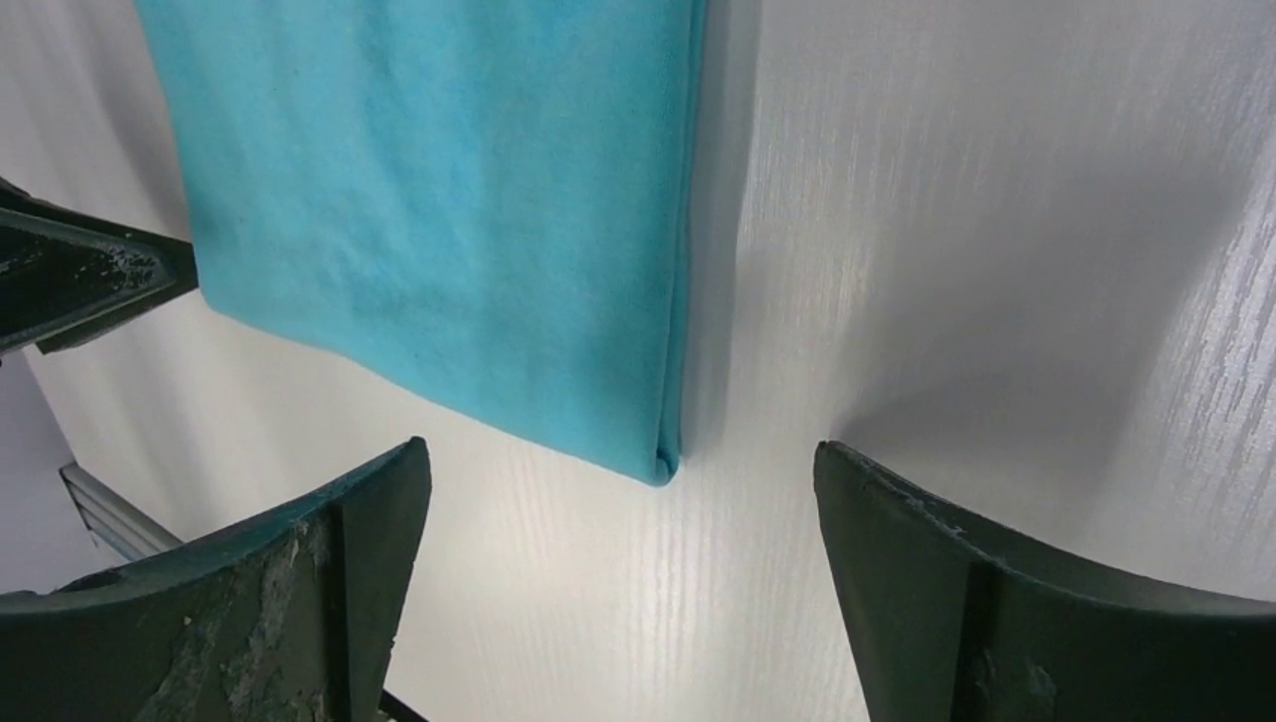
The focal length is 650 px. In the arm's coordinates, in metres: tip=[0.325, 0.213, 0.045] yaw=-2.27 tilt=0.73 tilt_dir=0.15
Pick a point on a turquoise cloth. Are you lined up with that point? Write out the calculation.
Turquoise cloth: at (437, 143)
Spot straight below the gripper: (669, 418)
Gap right in the image ≈ -0.071 m
Gap up in the image ≈ 0.063 m
Image right, in the arm's axes = (cos(yaw), sin(yaw)) = (cos(-2.27), sin(-2.27)) = (-0.644, -0.765)
Image up, in the arm's axes = (-sin(yaw), cos(yaw)) = (0.765, -0.644)
Move = gap right · image right + gap up · image up = -0.071 · (-0.644, -0.765) + 0.063 · (0.765, -0.644) = (0.094, 0.014) m
Target = tip + move = (0.325, 0.213) + (0.094, 0.014) = (0.419, 0.227) m
Length of the move = √(0.094² + 0.014²) = 0.095 m
Lined up (within 0.02 m)? 0.095 ≥ 0.02, so no
